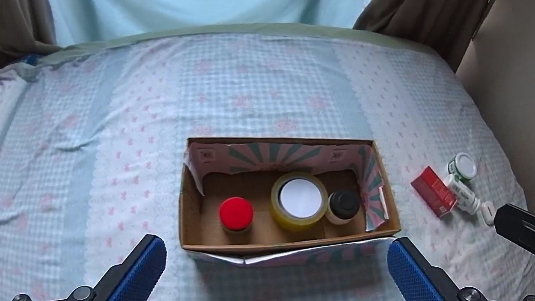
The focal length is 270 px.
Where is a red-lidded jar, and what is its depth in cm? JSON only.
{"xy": [236, 213], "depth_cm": 39.8}
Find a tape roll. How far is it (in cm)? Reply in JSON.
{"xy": [298, 193], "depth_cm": 43.2}
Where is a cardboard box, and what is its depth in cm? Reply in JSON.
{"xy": [221, 168], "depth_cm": 45.5}
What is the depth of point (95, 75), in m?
0.567
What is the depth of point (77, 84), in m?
0.546
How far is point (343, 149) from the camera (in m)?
0.444
